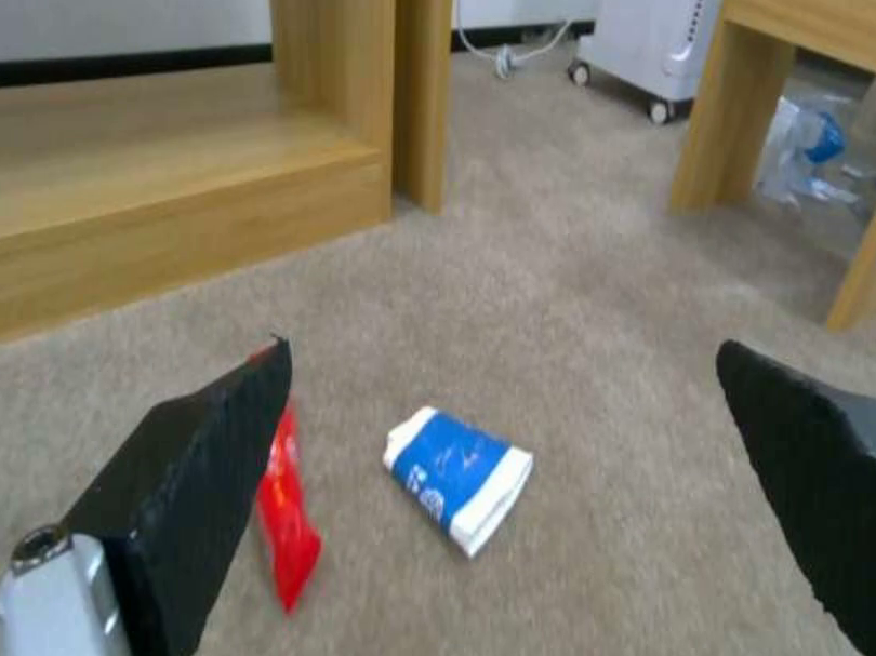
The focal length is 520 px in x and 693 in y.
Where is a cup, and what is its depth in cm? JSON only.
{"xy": [460, 476], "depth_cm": 47.3}
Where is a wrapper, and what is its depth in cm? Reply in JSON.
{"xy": [289, 514], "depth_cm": 40.8}
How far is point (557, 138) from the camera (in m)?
1.123
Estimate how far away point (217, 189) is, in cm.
63.1
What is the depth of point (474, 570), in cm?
43.3
